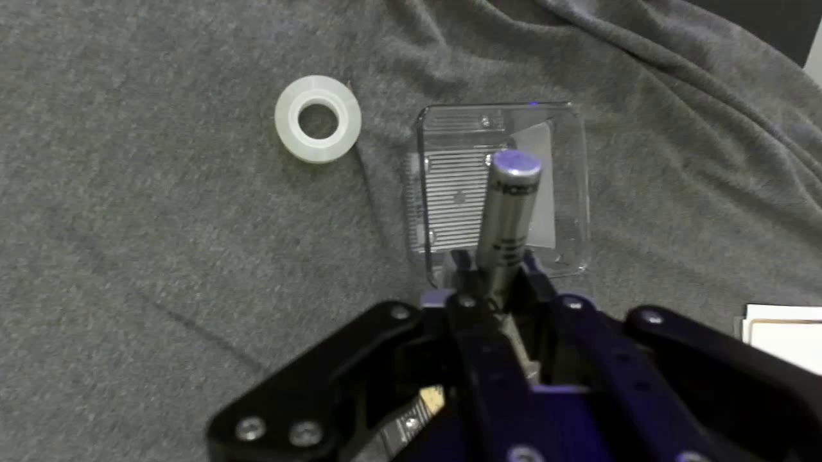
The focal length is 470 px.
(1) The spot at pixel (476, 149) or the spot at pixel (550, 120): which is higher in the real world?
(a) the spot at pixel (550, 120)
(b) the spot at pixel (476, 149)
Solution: a
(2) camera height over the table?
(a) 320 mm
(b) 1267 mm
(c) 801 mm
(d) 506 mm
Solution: a
